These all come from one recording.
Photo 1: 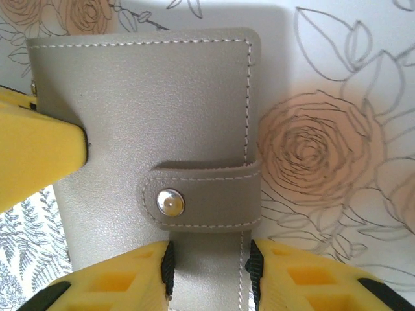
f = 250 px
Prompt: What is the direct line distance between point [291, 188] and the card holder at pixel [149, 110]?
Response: 55 mm

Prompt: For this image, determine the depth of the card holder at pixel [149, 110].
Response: 80 mm

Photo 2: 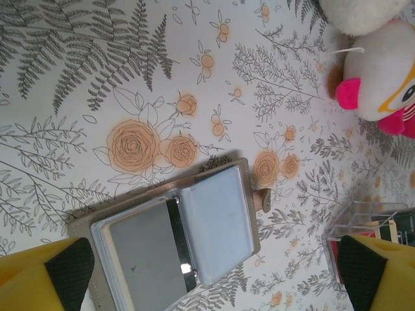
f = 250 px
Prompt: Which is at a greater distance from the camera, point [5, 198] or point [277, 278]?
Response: Point [277, 278]

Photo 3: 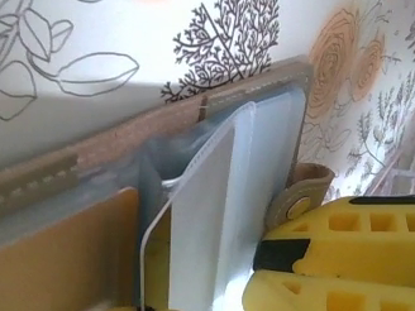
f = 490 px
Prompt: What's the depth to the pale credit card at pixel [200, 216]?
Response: 125 mm

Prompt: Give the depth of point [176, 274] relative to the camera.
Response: 122 mm

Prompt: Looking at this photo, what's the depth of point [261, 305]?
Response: 152 mm

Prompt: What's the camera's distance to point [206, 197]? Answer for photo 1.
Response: 79 mm

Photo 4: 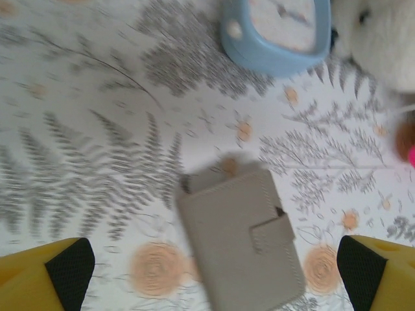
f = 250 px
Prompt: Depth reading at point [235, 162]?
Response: 217 mm

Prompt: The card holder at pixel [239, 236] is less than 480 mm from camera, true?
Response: Yes

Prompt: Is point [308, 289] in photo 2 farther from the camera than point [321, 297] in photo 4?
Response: Yes

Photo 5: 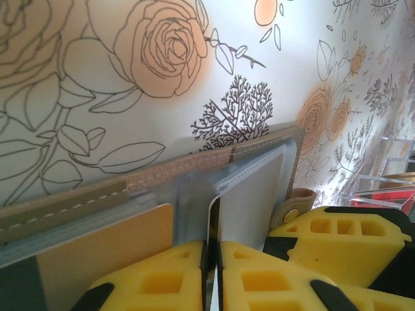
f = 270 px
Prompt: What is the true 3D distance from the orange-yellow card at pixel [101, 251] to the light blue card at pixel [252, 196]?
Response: 61 mm

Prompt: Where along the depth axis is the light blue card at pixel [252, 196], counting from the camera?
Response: 109 mm

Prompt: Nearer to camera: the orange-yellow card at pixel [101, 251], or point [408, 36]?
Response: The orange-yellow card at pixel [101, 251]

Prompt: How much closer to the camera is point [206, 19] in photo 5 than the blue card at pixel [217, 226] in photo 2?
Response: 153 mm

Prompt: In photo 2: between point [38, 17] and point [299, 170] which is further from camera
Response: Point [299, 170]

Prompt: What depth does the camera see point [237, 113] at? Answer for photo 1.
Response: 75 mm

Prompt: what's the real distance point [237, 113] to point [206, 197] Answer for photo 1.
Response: 27 mm

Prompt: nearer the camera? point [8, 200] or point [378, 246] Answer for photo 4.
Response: Point [378, 246]

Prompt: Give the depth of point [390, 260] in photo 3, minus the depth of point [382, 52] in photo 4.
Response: -41 mm

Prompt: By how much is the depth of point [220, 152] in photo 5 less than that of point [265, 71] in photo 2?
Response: 168 mm

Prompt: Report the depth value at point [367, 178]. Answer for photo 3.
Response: 284 mm

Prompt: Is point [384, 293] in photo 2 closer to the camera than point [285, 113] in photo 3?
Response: Yes

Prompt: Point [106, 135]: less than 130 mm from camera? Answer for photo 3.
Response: Yes

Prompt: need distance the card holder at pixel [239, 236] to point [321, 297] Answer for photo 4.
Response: 104 mm

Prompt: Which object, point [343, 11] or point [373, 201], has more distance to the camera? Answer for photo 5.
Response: Point [373, 201]

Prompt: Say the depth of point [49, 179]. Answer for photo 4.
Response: 178 mm

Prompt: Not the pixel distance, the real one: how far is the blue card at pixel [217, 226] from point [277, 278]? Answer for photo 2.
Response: 132 mm

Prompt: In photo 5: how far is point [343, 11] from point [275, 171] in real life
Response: 85 mm

